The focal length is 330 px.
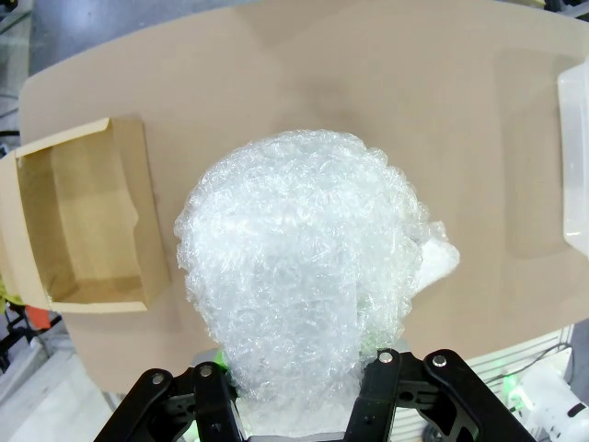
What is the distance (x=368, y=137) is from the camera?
426 mm

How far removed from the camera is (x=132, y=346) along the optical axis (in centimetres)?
50.4

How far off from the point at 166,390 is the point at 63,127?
51.0cm

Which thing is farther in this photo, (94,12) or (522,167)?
(94,12)

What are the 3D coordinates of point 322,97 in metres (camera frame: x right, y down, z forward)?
(0.033, -0.169, 0.415)

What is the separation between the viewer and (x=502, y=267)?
0.468 metres

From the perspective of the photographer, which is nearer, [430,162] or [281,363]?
[281,363]

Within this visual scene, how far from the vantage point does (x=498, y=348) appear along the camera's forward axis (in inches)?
19.94

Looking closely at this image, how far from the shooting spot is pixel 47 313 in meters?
1.303

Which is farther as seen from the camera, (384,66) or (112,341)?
(112,341)

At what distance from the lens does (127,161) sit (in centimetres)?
36.7

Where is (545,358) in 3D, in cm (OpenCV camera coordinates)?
(65.5, 35.0, 66.1)

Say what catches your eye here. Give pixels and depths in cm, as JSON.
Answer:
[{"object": "cardboard box", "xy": [83, 226], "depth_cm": 45.1}]

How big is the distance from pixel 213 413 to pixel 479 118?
48.8cm

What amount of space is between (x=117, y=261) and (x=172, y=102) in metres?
0.252

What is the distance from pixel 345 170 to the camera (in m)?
0.100

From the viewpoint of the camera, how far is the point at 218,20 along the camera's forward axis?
38.9cm

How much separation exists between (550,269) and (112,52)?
2.623 feet
